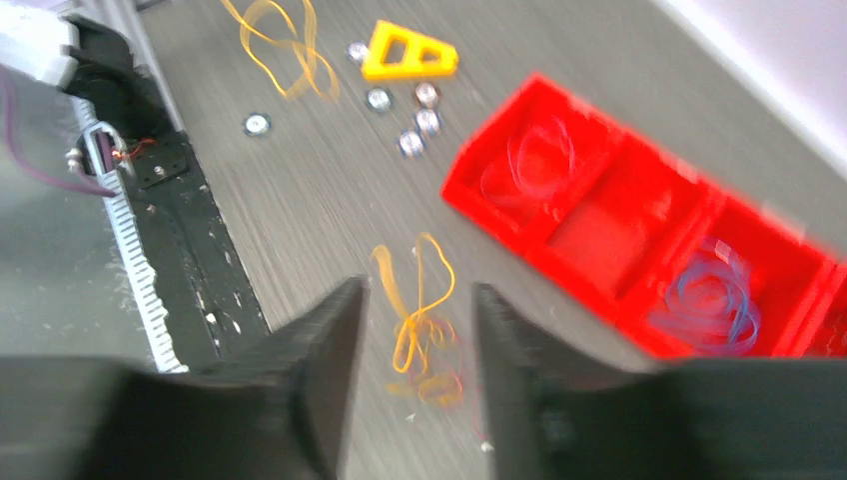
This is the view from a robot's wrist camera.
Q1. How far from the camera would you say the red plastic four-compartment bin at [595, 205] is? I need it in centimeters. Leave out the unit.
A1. 52.1

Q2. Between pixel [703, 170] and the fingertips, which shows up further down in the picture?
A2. the fingertips

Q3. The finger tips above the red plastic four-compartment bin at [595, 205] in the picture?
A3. no

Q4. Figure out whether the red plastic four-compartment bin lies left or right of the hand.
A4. right

